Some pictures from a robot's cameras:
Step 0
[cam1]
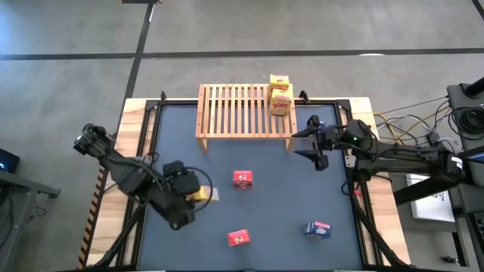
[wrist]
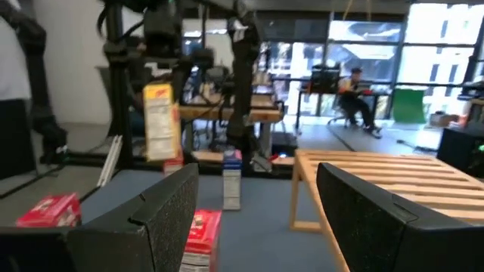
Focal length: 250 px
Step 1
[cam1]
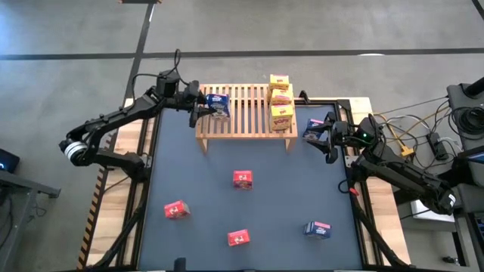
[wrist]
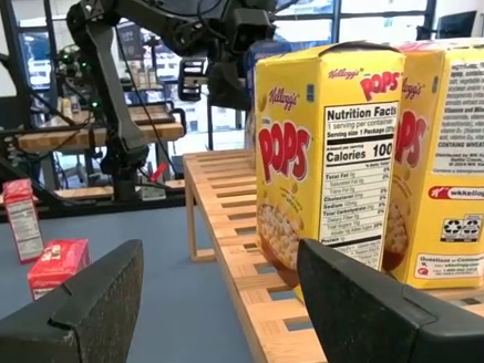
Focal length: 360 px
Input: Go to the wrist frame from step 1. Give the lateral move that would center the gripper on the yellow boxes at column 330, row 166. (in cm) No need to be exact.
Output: Probably 5 centimeters to the right.
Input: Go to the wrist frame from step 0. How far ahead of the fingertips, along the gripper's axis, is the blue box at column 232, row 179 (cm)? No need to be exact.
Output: Roughly 37 centimeters.
